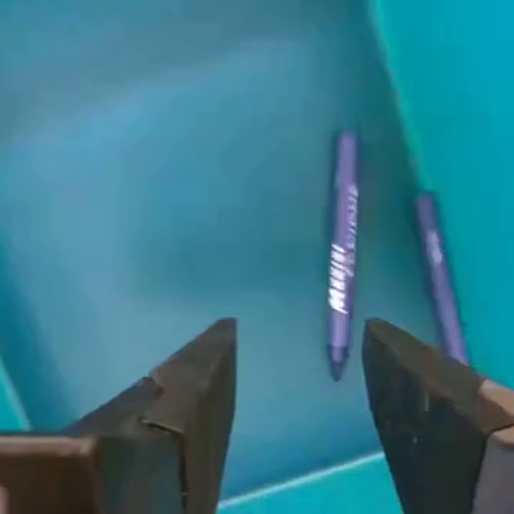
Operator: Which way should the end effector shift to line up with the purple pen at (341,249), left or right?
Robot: Right.
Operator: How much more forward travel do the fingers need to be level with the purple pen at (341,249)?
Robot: 0.061 meters.
